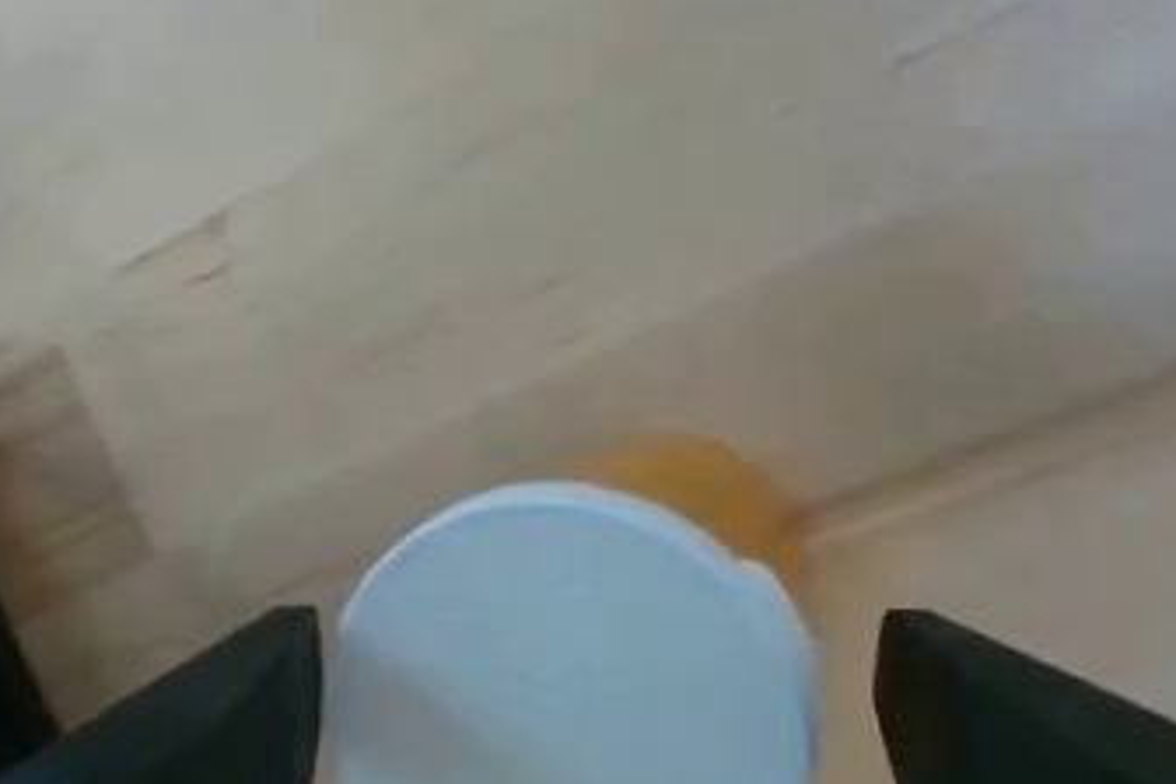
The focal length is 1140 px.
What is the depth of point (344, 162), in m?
0.168
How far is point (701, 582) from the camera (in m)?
0.093
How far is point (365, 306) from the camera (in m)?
0.171
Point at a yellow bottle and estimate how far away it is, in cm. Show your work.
Position in the image: (575, 719)
Edge pixels: (335, 742), (822, 682)
Size in pixels = sqrt((822 - 335)^2 + (742 - 682)^2) = 491 px
True size ≈ 4.3 cm
Distance from the camera = focal length * true size / size in pixels = 1140 * 4.3 / 491 = 10.0 cm
